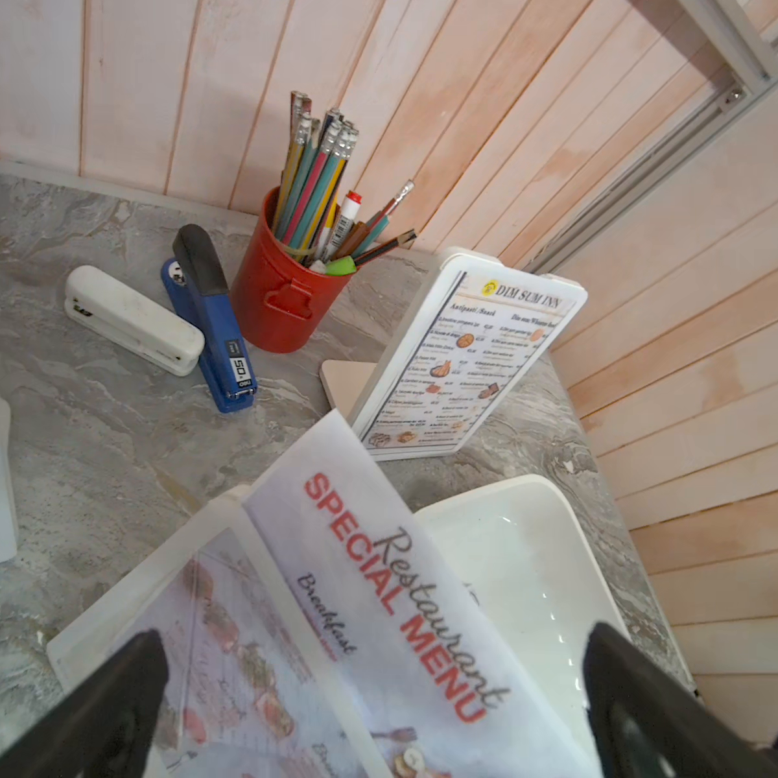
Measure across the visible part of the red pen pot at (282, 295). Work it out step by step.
Physical size ≈ 8.2 cm
Edge pixels: (246, 252), (328, 309)
Size in pixels = √((328 − 246)² + (309 − 252)²) = 100 px
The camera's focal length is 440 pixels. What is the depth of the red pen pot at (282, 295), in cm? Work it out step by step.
Depth = focal length × physical size / size in pixels = 440 × 8.2 / 100 = 36.1 cm
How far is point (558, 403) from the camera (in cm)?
66.7
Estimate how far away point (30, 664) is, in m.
0.256
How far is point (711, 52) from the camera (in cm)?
51.4
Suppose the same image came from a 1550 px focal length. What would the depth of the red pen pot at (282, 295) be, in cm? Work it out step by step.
Depth = focal length × physical size / size in pixels = 1550 × 8.2 / 100 = 127.1 cm
